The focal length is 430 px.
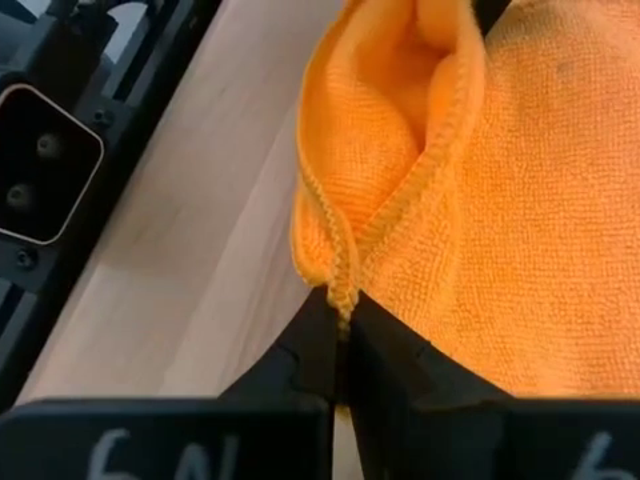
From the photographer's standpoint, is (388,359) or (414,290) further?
(414,290)

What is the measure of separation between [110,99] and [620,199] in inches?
7.22

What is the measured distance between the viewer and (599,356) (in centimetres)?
12.7

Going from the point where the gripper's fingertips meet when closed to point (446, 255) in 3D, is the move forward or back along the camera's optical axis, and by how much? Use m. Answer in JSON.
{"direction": "forward", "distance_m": 0.023}

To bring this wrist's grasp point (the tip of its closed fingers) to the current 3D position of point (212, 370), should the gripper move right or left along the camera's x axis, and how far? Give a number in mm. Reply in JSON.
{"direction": "left", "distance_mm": 43}

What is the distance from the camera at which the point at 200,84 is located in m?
0.172

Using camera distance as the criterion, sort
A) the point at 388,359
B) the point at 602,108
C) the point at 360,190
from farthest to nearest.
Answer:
1. the point at 602,108
2. the point at 360,190
3. the point at 388,359

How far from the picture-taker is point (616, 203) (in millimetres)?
136

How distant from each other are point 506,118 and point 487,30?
0.033 m

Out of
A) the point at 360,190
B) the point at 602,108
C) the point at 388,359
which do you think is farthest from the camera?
the point at 602,108

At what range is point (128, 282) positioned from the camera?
157 millimetres

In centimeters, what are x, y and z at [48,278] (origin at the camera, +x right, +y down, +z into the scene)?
(-10.0, 1.4, 15.5)

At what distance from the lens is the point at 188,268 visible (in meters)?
0.156

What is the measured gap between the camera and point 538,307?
13.4cm

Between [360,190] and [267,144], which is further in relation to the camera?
[267,144]

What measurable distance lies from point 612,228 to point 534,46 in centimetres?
6.9

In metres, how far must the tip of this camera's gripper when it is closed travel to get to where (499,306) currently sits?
0.055

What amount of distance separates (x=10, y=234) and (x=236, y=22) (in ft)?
0.385

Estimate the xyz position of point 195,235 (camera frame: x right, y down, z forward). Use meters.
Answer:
(-0.046, -0.002, 0.158)

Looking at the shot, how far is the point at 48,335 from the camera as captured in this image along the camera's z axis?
0.519 ft

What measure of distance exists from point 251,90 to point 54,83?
0.068 meters

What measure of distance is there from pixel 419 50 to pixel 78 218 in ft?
0.442

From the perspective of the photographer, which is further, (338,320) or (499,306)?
(499,306)

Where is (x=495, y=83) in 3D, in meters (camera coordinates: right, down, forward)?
(0.061, -0.055, 0.154)

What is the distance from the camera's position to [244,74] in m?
0.171

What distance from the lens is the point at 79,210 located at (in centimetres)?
15.2

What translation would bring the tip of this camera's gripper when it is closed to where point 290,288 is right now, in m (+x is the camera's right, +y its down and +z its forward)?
(-0.017, -0.002, 0.041)
